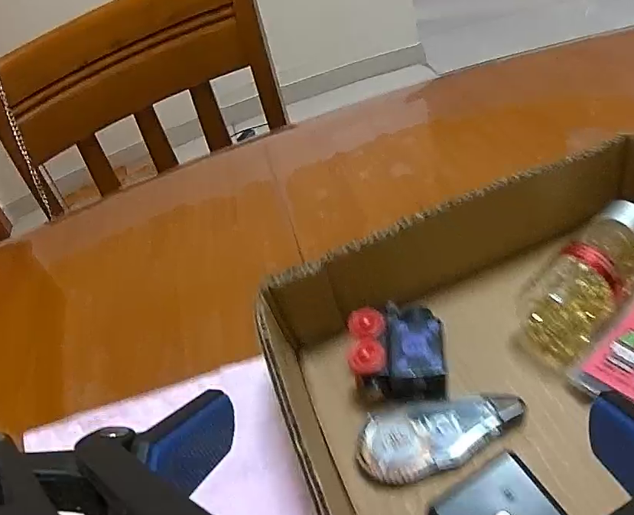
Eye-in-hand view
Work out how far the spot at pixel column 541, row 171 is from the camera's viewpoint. Looks like 309 millimetres.
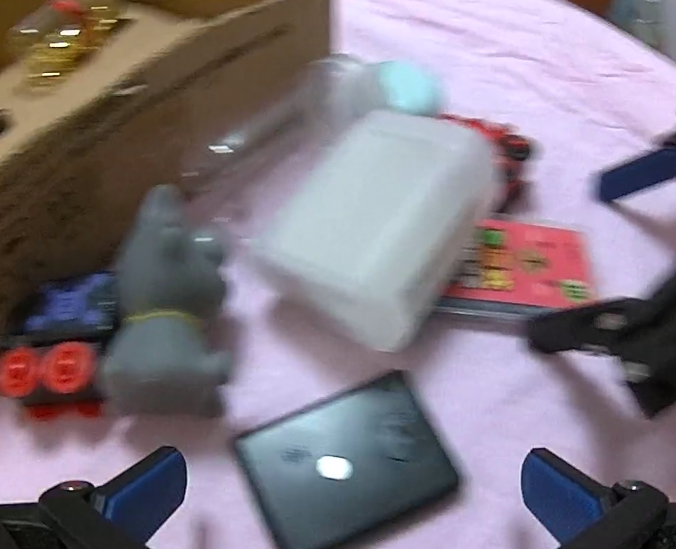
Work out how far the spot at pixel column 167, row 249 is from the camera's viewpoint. Looks like 163 millimetres.
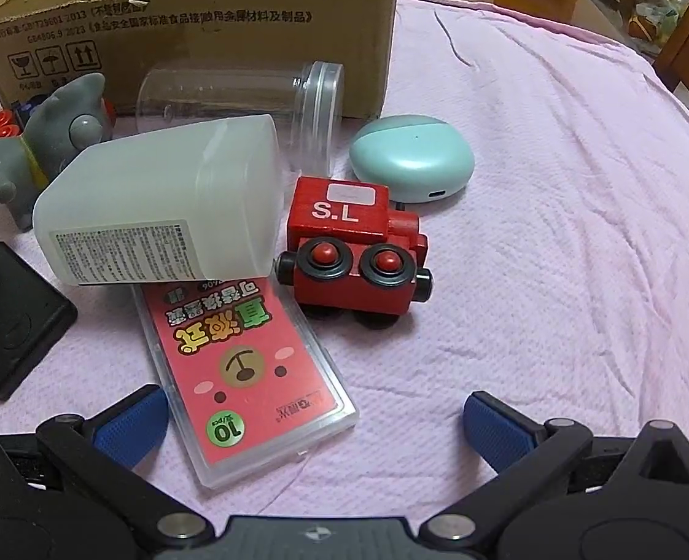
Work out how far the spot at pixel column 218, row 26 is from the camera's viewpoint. Looks like 186 millimetres.
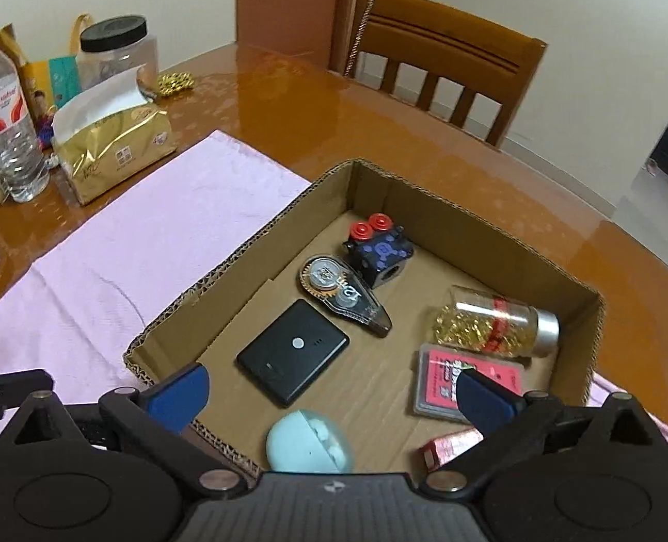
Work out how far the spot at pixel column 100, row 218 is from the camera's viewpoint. Looks like 348 millimetres.
